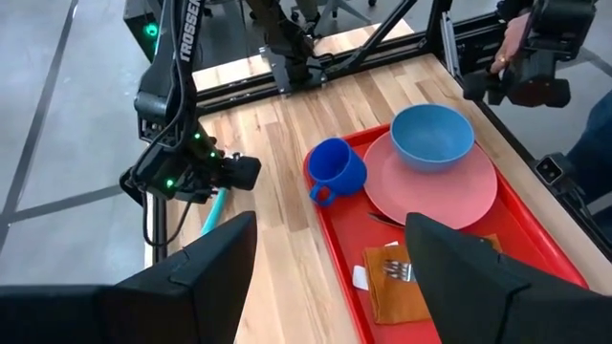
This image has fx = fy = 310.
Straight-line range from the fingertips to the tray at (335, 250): forty-five centimetres.
